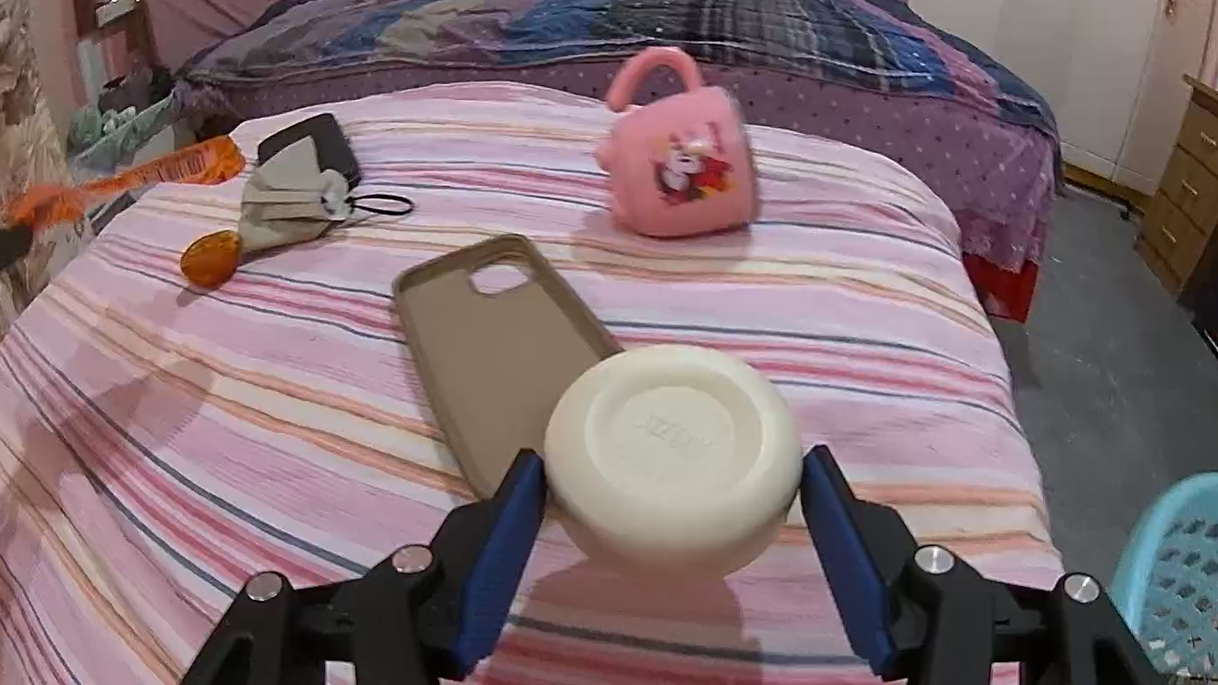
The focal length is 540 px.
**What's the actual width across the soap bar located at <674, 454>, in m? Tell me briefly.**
0.055 m

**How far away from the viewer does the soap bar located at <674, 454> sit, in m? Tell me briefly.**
Roughly 0.107 m.

